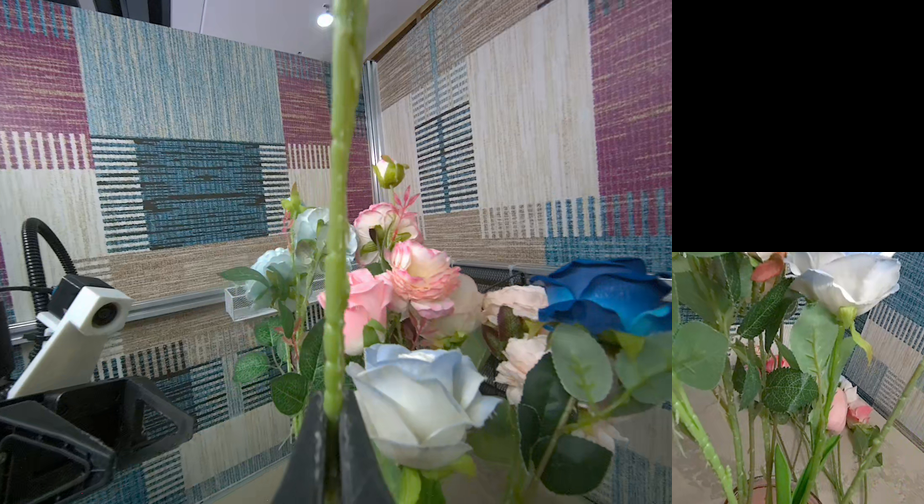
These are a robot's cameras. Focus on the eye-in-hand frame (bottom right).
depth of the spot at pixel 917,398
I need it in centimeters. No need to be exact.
90 cm
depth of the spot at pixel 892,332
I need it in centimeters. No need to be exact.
94 cm
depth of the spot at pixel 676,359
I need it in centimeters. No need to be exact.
16 cm
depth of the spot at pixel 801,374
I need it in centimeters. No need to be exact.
24 cm
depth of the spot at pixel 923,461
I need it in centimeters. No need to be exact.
81 cm
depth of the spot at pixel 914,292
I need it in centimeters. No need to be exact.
87 cm
